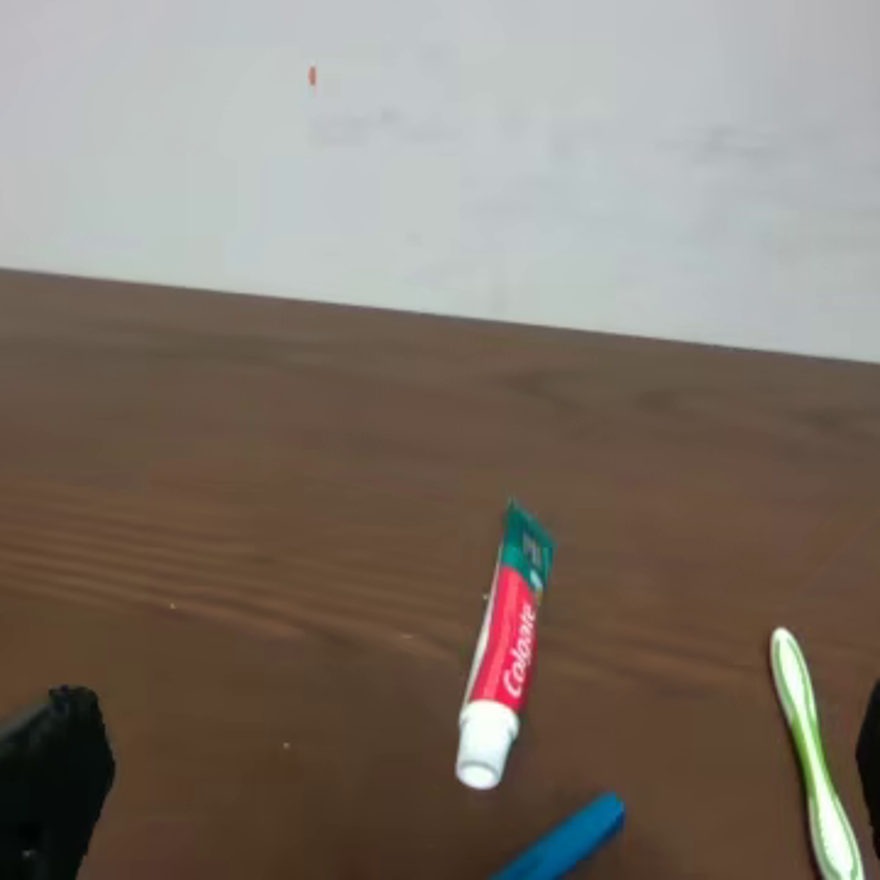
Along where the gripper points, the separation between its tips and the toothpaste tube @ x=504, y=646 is 17 cm.
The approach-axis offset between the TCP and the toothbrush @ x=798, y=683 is 17 cm.
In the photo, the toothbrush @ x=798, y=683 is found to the right of the gripper.
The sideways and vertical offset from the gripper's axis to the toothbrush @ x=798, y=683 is 13 cm to the right and 15 cm down.
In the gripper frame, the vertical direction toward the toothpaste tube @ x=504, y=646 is down.
